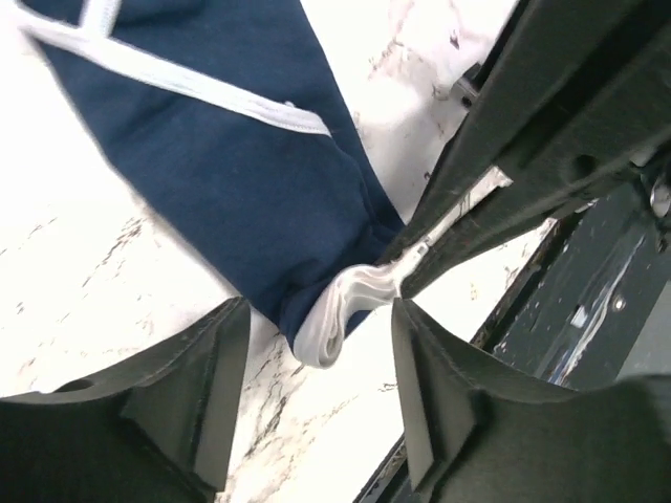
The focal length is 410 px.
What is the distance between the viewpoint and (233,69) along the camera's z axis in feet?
0.53

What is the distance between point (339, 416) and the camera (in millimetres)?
206

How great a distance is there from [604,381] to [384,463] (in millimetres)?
206

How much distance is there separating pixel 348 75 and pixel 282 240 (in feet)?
0.29

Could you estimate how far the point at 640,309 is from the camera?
1.107 ft

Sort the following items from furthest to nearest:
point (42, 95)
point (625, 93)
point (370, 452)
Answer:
point (370, 452) → point (42, 95) → point (625, 93)

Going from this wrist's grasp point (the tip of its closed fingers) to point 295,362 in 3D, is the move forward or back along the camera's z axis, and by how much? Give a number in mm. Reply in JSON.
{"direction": "forward", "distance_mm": 44}

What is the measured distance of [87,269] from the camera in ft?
0.49

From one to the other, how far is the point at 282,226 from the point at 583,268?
0.24m

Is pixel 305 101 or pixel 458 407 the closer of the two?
pixel 458 407

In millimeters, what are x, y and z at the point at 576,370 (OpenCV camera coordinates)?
(174, 84, 299)

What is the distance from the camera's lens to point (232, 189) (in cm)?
16.5

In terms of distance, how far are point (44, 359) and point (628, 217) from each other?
388 millimetres

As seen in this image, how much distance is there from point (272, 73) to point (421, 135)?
91 millimetres

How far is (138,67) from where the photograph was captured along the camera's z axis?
0.476ft

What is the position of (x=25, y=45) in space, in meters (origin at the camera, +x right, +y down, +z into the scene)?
(-0.107, -0.072, 0.139)

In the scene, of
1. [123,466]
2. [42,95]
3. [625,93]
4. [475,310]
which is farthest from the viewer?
[475,310]

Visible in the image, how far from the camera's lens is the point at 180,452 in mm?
89

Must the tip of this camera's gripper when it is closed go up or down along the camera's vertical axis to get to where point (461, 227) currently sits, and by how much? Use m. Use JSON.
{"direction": "up", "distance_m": 0.029}

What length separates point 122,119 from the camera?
0.15 meters

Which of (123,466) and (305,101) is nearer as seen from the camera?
(123,466)

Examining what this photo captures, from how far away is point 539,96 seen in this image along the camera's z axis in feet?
0.40

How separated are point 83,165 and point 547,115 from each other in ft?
0.52

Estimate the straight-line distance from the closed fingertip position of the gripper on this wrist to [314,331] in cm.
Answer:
1.2

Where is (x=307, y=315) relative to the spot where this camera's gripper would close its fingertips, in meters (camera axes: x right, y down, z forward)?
(-0.006, 0.004, 0.012)

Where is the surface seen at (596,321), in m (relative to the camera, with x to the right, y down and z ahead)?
(0.196, 0.049, 0.311)

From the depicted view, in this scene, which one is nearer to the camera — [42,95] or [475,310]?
[42,95]
